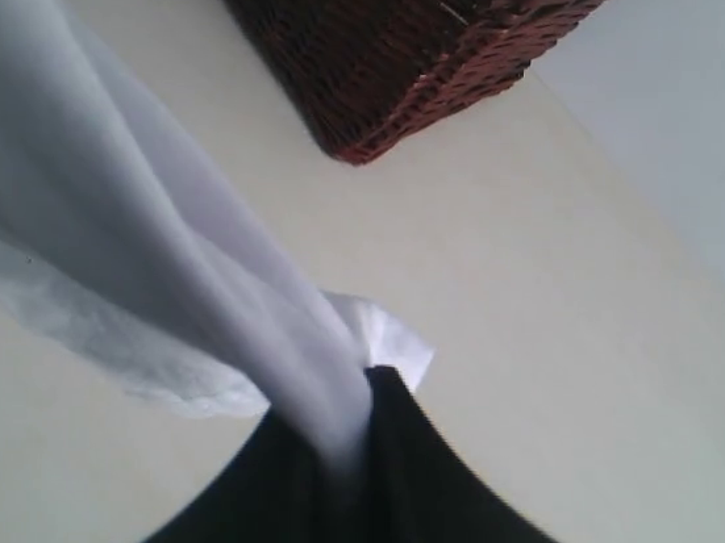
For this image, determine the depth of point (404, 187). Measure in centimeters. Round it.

approx. 56 cm

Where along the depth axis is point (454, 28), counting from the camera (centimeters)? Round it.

approx. 37 cm

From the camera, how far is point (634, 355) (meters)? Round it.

approx. 0.61 m

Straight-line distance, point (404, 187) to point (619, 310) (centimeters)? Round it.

approx. 24 cm

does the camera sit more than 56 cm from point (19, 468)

no

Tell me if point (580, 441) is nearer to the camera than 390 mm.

no

